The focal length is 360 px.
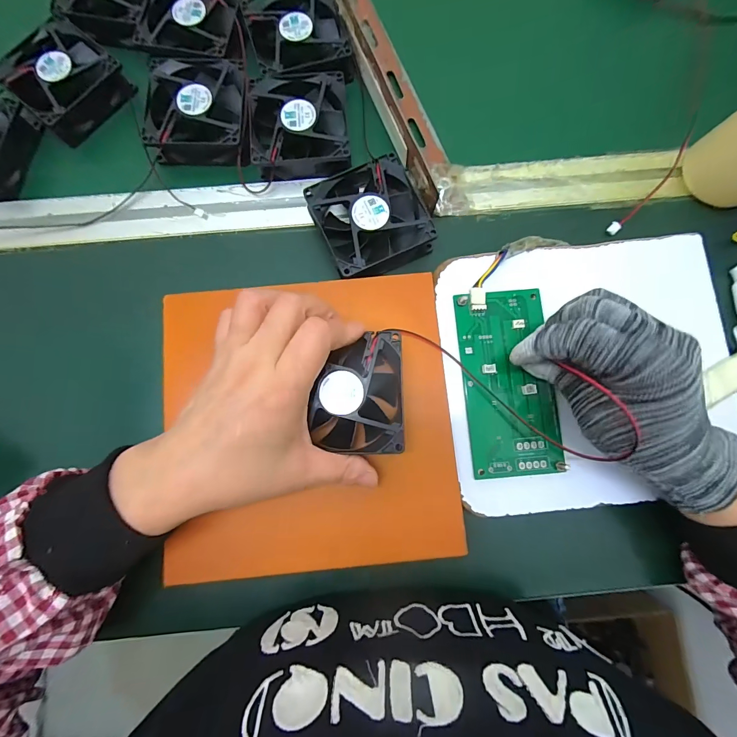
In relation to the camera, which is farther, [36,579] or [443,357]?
[443,357]

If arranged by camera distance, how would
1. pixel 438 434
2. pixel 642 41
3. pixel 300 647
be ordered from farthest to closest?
1. pixel 642 41
2. pixel 438 434
3. pixel 300 647

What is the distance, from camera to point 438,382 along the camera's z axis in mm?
263

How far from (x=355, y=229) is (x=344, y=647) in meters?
0.269

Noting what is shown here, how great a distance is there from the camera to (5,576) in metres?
0.178

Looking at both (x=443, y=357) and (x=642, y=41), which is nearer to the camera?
(x=443, y=357)

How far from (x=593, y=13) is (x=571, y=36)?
0.087ft

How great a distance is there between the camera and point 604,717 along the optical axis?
173mm

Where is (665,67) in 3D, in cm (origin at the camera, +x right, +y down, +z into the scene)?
(30.1, -30.5, 36.8)

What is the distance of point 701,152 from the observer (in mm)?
292

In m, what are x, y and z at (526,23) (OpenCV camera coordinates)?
(0.191, -0.419, 0.441)

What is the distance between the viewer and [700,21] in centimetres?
34.1

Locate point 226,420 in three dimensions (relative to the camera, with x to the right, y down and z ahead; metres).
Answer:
(-0.076, 0.028, 0.196)

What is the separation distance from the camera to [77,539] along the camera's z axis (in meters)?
0.186

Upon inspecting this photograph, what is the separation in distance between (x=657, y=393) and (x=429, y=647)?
0.590 feet

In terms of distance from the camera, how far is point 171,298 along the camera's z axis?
0.894 feet

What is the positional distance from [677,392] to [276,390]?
207 millimetres

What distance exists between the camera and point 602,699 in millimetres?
180

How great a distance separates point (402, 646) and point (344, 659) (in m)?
0.032

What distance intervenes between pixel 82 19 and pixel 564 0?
489 mm

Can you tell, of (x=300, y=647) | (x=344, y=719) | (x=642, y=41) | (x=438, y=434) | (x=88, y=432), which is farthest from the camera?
(x=88, y=432)

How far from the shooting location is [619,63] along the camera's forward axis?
15.64 inches

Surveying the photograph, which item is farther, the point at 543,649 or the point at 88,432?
the point at 88,432
